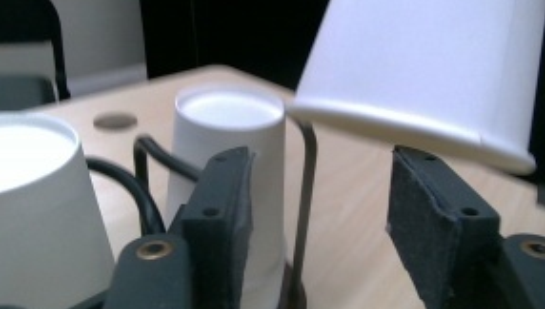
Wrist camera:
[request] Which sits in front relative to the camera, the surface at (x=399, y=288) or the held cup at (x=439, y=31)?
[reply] The held cup at (x=439, y=31) is closer to the camera.
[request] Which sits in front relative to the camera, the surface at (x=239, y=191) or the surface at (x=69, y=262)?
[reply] The surface at (x=239, y=191) is closer to the camera.
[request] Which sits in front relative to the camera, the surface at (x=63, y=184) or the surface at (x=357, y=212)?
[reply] The surface at (x=63, y=184) is closer to the camera.
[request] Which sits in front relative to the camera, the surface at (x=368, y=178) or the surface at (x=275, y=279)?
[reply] The surface at (x=275, y=279) is closer to the camera.
